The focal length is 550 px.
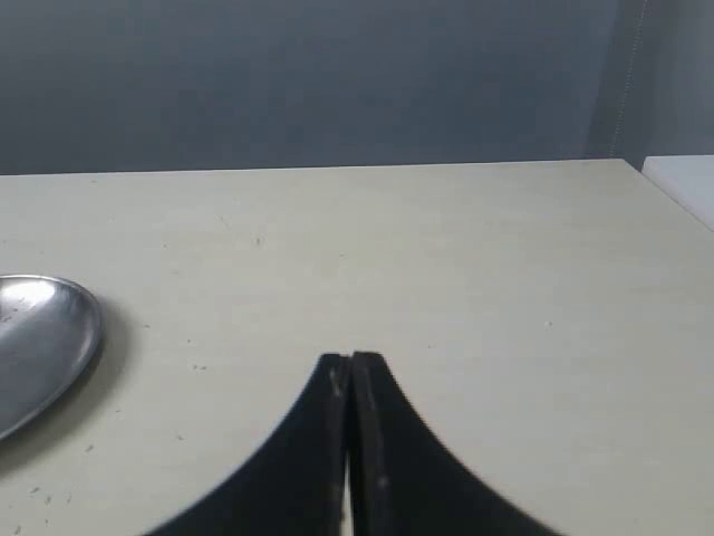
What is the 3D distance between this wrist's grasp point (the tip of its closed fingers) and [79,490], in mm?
262

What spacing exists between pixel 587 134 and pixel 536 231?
45.3 cm

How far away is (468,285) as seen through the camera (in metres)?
0.47

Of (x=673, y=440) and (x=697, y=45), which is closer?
(x=673, y=440)

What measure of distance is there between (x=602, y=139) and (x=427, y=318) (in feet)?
2.12

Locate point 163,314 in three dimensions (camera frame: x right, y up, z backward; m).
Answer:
(-0.153, -0.055, -0.440)

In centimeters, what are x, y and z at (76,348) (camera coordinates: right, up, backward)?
(-19.6, -7.3, -38.9)

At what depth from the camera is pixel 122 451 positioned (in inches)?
12.96

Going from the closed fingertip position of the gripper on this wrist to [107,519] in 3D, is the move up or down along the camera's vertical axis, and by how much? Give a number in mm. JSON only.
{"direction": "down", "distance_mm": 113}

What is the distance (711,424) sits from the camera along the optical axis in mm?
342

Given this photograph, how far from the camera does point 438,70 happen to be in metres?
0.84

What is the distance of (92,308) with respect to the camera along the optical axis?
16.46 inches

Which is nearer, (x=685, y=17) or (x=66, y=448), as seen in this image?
(x=66, y=448)

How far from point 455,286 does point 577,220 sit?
0.18 metres

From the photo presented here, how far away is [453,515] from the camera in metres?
0.06

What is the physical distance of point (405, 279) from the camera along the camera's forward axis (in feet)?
1.57

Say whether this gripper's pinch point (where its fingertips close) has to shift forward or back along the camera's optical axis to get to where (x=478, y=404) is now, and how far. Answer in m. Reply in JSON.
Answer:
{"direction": "forward", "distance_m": 0.236}

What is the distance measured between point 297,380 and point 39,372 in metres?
0.17

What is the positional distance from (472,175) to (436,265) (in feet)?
0.68

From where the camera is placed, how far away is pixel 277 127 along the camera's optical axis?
863 millimetres

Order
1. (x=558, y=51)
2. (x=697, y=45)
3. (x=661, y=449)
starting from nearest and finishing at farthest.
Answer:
(x=661, y=449) → (x=697, y=45) → (x=558, y=51)

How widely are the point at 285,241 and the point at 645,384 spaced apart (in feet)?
1.06

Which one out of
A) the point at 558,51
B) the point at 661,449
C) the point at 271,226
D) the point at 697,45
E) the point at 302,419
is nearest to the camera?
the point at 302,419

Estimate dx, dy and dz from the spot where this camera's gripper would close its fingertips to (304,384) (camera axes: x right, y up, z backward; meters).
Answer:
(-0.034, -0.063, -0.253)

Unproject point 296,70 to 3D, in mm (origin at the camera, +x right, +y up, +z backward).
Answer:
(-88, 260, -823)

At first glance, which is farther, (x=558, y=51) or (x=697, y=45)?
(x=558, y=51)

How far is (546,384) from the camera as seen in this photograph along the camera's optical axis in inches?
14.62
